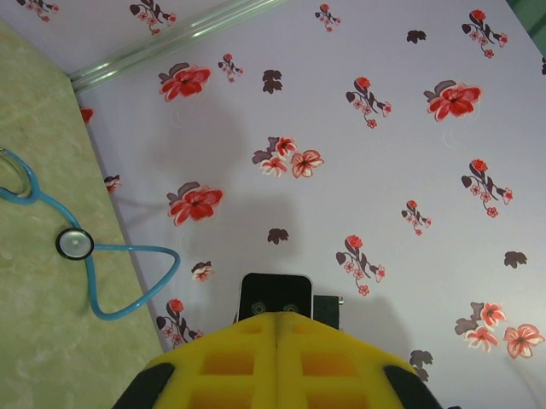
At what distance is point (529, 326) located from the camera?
0.611 meters

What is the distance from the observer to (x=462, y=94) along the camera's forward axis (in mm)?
700

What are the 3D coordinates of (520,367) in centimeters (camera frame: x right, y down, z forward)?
(44.7, 29.5, 59.9)

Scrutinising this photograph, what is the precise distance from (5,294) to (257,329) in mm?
360

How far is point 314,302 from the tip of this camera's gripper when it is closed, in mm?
103

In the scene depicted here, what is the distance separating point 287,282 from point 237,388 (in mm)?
134

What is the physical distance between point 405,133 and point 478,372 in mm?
473

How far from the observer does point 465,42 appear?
0.720 meters

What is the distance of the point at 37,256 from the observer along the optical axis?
388mm

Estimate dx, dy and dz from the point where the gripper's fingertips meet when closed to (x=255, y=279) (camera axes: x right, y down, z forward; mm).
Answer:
(-11, 12, 94)

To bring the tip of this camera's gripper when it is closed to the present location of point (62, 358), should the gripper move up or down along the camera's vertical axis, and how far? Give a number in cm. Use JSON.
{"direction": "down", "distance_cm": 13.6}

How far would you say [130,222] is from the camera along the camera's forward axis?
69.4 cm

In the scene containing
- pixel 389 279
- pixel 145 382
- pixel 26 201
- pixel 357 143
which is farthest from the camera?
pixel 357 143

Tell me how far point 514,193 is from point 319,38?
1.701 feet

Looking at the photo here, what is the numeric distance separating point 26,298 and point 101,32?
1.821 ft

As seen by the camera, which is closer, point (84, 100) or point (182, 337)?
point (182, 337)

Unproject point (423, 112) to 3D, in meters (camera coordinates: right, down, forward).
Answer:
(0.315, -0.192, 0.698)

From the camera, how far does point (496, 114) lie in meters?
0.687

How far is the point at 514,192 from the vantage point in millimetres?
656

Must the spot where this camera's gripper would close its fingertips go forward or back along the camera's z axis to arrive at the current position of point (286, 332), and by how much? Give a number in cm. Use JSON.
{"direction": "back", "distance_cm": 1.9}

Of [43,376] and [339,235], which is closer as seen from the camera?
[43,376]

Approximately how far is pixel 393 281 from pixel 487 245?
0.638 ft

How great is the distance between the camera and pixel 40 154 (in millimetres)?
481

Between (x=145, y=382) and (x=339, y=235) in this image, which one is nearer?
(x=145, y=382)

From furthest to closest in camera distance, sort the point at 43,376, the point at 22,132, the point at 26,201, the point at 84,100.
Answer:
the point at 84,100 → the point at 22,132 → the point at 26,201 → the point at 43,376

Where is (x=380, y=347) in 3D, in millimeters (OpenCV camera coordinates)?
(200, 268, 623)

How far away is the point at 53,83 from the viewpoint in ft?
2.028
